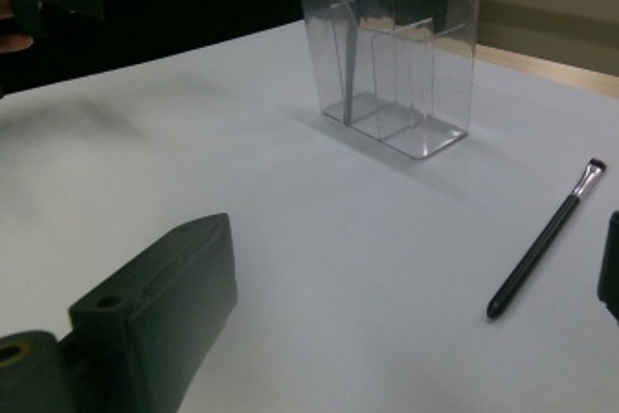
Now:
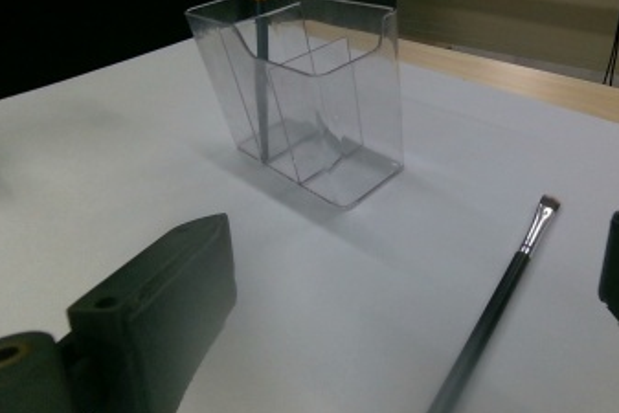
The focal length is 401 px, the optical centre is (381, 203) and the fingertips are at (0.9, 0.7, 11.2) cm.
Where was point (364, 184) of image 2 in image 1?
[436, 143]
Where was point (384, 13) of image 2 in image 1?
out of view
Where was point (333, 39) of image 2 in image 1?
[421, 19]
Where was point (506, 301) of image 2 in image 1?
[547, 245]
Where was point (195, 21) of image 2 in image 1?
out of view
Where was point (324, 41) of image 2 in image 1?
[413, 21]
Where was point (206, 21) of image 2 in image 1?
out of view
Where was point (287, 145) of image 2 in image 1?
[373, 107]
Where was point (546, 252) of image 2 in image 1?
[590, 204]
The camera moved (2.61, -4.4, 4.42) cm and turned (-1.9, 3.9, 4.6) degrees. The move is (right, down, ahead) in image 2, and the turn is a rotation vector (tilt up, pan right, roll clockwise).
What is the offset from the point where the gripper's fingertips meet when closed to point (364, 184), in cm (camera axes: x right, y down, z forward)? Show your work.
Match in image 1: (436, 143)
Lens distortion: small
With the camera's turn undone = (436, 143) rotated by (1.9, -3.9, -4.6) degrees = (403, 127)
Parallax in y = 127 − 184 = -57 px
Pixels from centre = 127 − 203 = -76 px
Depth = (focal length × move down − pixels from centre × move ahead) ÷ parallax = (401 × (-4.4) − (-76) × 4.42) ÷ (-57) = (-1764.4 − (-335.92)) ÷ (-57) = -1428.48 ÷ (-57) = 25.1 cm
Right of the camera = (x − centre x) × depth ÷ focal length = (364 − 381) × 25.1 ÷ 401 = -1.1 cm
Down from the camera = (y − centre y) × depth ÷ focal length = (184 − 203) × 25.1 ÷ 401 = -1.2 cm
From the fingertips = (right, down, depth) − fingertips = (-1.1, -1.2, 25.1) − (0.9, 0.7, 11.2) = (-2.0, -1.9, 13.9) cm
Between the fingers? no
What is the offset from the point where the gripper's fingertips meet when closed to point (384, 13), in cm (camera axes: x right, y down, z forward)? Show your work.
Match in image 1: out of view, so can't triangulate
Depth ≈ 21.0 cm
Right of the camera = (x − centre x) × depth ÷ focal length = (384 − 381) × 21.0 ÷ 401 = 0.2 cm
Down from the camera = (y − centre y) × depth ÷ focal length = (13 − 203) × 21.0 ÷ 401 = -10.0 cm
From the fingertips = (right, down, depth) − fingertips = (0.2, -10.0, 21.0) − (0.9, 0.7, 11.2) = (-0.7, -10.7, 9.8) cm
Between the fingers? no
